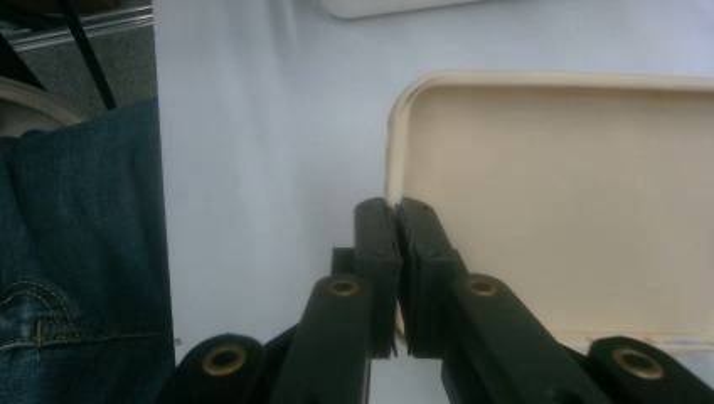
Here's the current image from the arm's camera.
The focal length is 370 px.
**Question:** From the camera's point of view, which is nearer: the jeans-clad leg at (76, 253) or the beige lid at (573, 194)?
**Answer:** The beige lid, it seems.

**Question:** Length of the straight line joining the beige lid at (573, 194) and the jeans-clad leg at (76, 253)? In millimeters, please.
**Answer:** It's about 264 mm.

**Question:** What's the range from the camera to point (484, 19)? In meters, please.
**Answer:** 0.243 m or so.

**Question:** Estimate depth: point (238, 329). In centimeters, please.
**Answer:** 16.9 cm, roughly.

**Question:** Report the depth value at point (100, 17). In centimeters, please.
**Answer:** The camera is 106.0 cm from point (100, 17).

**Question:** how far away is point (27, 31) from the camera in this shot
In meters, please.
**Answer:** About 1.040 m from the camera.

